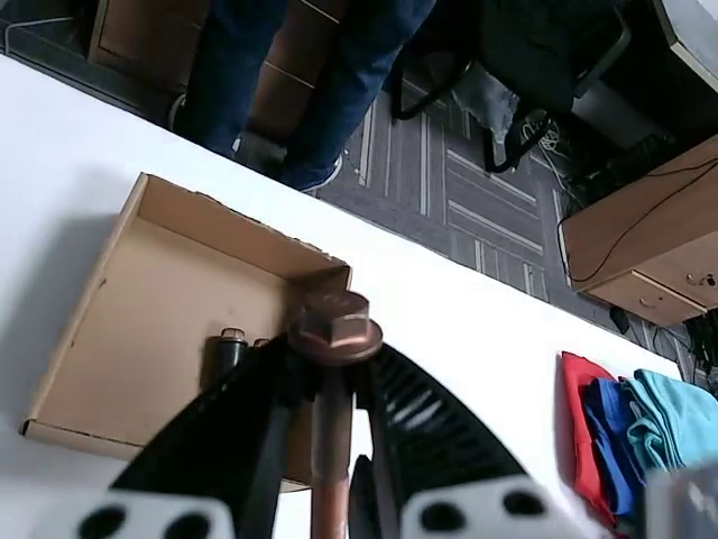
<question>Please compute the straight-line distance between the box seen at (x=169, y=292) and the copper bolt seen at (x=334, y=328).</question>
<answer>The distance is about 0.27 m.</answer>
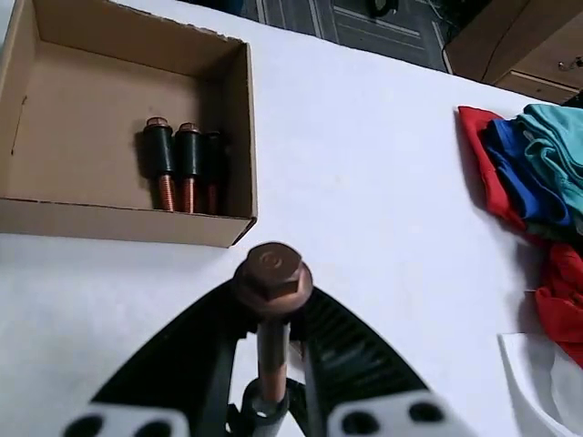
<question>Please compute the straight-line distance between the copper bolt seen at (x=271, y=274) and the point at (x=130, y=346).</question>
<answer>The distance is about 0.19 m.</answer>
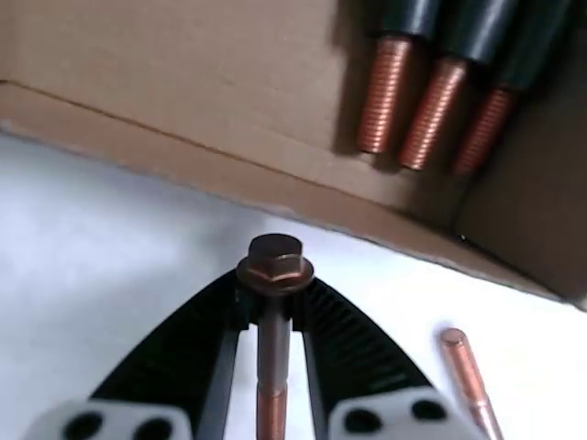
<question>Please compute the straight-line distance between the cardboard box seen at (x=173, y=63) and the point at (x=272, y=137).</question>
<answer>The distance is about 0.03 m.</answer>
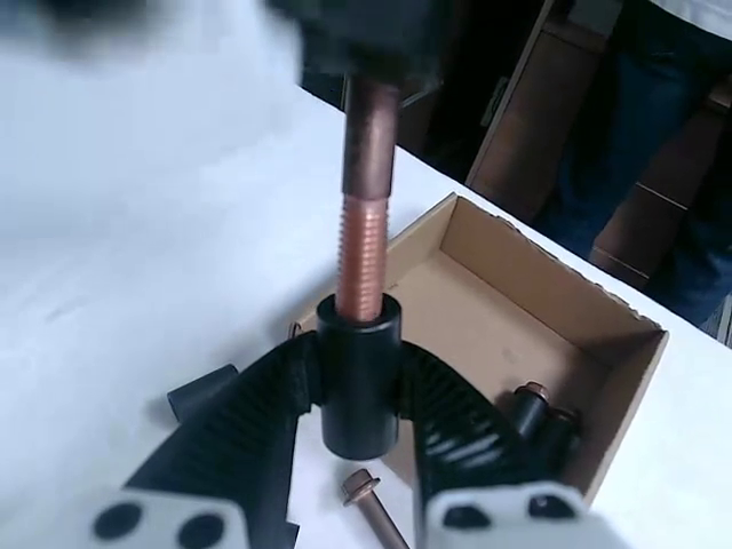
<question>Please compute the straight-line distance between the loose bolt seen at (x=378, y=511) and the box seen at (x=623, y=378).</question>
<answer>The distance is about 0.16 m.</answer>
